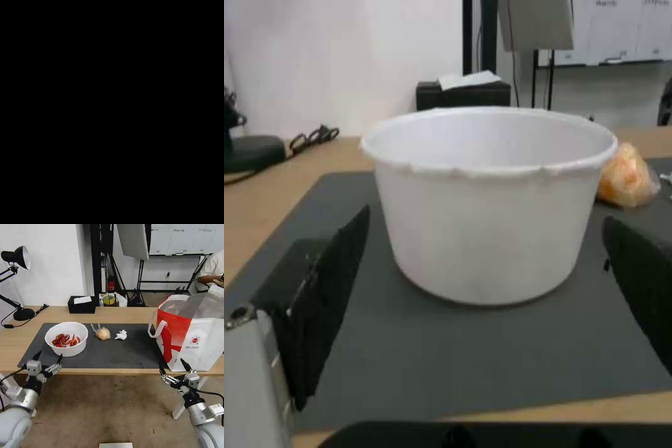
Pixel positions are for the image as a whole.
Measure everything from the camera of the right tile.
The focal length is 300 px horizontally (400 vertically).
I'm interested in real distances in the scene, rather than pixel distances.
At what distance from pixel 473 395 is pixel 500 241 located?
0.265 ft

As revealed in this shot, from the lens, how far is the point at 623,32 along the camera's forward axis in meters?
2.549

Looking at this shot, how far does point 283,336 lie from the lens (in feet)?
0.261

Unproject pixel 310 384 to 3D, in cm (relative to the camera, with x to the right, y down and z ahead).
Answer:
(-3.9, 3.5, 8.8)

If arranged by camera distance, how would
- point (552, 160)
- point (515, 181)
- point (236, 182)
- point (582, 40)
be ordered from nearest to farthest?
1. point (515, 181)
2. point (552, 160)
3. point (236, 182)
4. point (582, 40)

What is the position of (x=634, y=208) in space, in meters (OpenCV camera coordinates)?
(0.242, -0.016, 0.380)

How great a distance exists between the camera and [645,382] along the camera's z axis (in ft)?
0.624

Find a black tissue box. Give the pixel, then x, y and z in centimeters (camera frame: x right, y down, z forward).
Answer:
(463, 93), at (3.2, -19.7, 60.5)

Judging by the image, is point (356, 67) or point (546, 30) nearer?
point (356, 67)

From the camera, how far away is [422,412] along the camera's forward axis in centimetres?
18.2

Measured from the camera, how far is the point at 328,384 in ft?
0.657

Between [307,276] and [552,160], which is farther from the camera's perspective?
[552,160]

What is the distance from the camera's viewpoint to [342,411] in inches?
7.31

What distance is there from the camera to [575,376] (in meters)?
0.196

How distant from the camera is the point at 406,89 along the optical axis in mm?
786

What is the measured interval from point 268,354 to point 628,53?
321.7 centimetres

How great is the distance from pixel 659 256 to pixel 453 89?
0.558 metres

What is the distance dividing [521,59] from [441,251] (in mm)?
2692
